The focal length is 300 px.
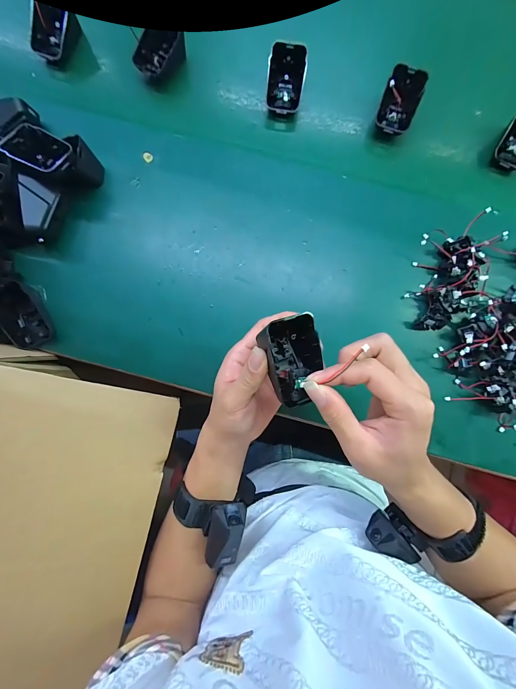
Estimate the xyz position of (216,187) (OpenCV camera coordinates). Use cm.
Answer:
(-5.0, -19.0, 36.2)

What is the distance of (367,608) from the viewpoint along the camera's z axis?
22.1 cm

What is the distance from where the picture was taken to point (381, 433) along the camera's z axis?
8.54 inches

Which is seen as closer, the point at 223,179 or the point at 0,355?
the point at 0,355

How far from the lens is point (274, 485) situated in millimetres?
403

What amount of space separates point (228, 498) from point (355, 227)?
34.7 cm

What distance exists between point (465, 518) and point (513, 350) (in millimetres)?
175

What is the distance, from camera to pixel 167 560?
322 mm

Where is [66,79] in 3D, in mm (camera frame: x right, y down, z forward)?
(-252, -348, 393)

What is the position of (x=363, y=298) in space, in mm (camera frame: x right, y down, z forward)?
(125, -54, 356)

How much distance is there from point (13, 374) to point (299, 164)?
38.4cm

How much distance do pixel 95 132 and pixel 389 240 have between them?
397 mm

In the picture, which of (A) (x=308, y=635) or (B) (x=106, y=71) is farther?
(B) (x=106, y=71)

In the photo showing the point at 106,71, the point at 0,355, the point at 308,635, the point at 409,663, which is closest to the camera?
the point at 409,663

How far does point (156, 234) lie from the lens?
36.2cm

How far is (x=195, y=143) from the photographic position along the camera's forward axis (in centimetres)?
36.9

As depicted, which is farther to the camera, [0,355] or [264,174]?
[264,174]

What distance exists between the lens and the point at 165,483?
0.332m

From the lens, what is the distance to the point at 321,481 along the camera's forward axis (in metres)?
0.403

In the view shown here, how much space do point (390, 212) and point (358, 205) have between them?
41 mm

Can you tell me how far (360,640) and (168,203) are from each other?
1.463ft

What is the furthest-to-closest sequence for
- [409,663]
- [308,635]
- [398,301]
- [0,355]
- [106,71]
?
[106,71]
[398,301]
[0,355]
[308,635]
[409,663]

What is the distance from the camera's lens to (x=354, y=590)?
23.8 cm
